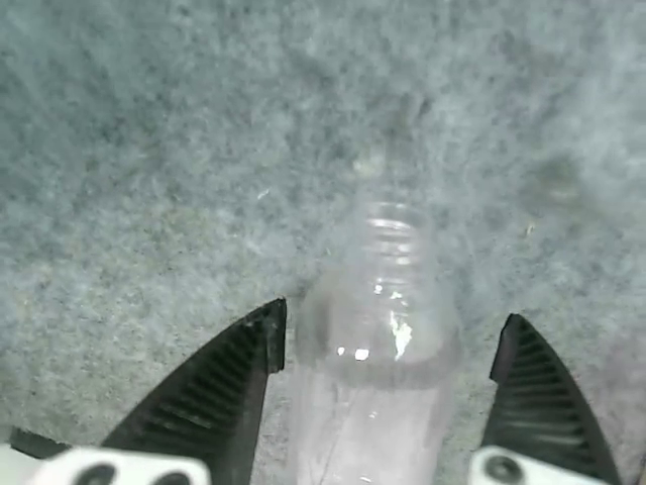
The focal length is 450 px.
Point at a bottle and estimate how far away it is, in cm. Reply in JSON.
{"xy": [378, 341], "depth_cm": 13.1}
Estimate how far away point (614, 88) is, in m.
0.105
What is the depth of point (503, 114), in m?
0.109
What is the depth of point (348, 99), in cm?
10.9
